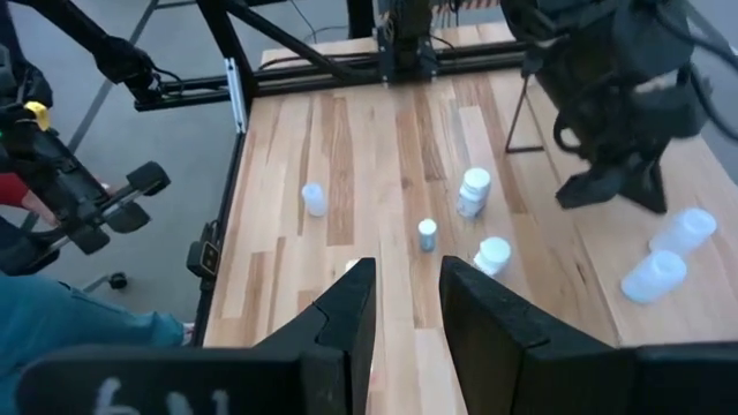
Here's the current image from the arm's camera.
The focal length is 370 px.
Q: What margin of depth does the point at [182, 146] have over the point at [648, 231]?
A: 169cm
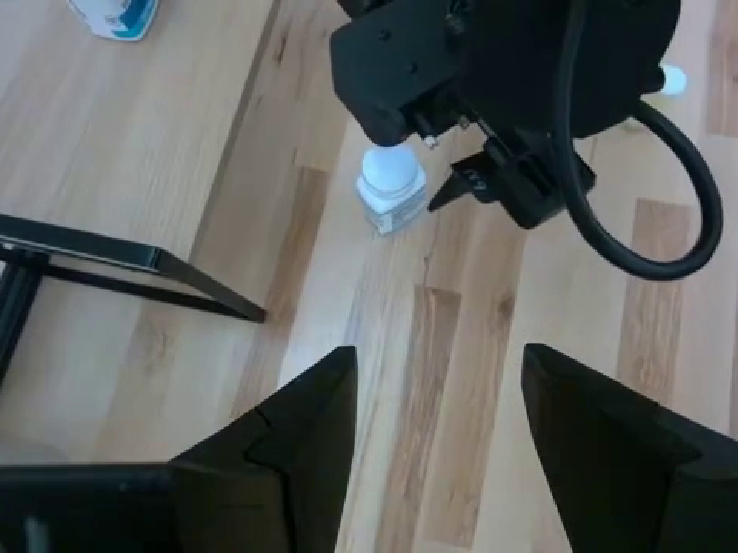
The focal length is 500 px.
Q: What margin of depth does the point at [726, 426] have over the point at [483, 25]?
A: 22cm
